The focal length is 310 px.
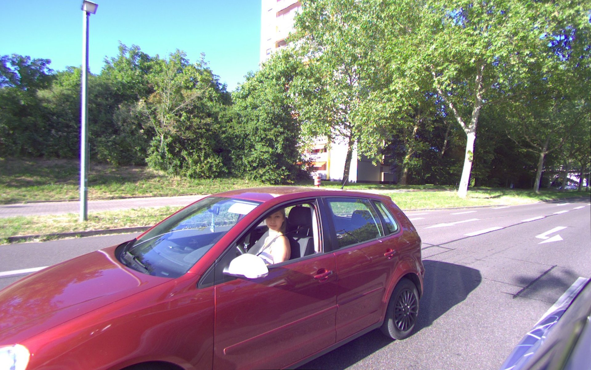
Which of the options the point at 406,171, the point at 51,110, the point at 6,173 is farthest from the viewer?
the point at 406,171

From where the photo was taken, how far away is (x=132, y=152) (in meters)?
19.3

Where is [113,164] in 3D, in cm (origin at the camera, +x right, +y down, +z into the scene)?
(-1082, -101, 1853)

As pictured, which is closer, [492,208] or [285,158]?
[492,208]

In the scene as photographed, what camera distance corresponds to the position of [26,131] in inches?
673

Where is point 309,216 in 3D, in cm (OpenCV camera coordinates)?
(23, 44, 398)

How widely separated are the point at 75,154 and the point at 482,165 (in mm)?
46796

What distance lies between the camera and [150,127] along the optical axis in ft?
67.7

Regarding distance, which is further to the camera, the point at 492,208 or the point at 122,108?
the point at 122,108

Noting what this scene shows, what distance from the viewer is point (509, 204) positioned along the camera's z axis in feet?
68.1

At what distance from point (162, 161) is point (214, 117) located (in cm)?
569

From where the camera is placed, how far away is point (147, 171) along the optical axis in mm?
18592

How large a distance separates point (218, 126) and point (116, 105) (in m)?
7.05

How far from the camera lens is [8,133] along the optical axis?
1704 cm

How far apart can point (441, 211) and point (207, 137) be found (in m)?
15.2

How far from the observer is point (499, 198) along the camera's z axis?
24.8m

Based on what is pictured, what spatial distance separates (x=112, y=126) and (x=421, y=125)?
116 feet

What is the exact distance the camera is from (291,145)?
24.1 metres

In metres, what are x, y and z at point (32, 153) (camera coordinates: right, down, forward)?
(-14.78, -1.53, 17.43)

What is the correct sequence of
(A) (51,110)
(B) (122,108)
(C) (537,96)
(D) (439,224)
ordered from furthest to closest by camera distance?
(C) (537,96) > (B) (122,108) > (A) (51,110) > (D) (439,224)

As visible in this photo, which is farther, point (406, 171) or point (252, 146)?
point (406, 171)

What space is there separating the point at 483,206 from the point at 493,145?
27.7 meters

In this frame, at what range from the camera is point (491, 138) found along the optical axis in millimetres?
41624
